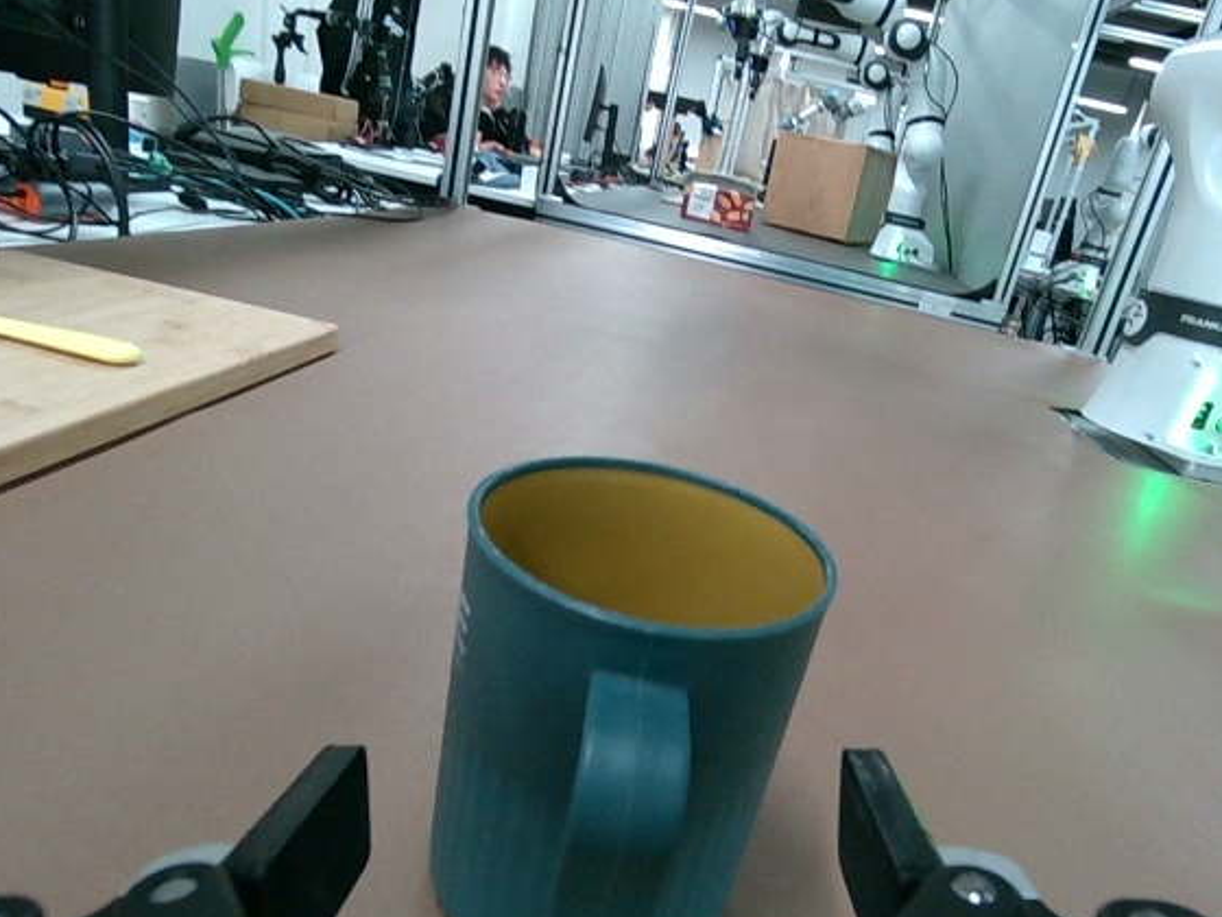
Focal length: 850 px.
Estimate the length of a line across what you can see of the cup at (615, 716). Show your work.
Physical size ≈ 7.0 cm
Edges: (448, 697), (781, 736)
Size in pixels = sqrt((781 - 448)^2 + (736 - 697)^2) = 335 px
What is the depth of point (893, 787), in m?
0.133
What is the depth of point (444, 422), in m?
0.490
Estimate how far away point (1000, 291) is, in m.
1.998
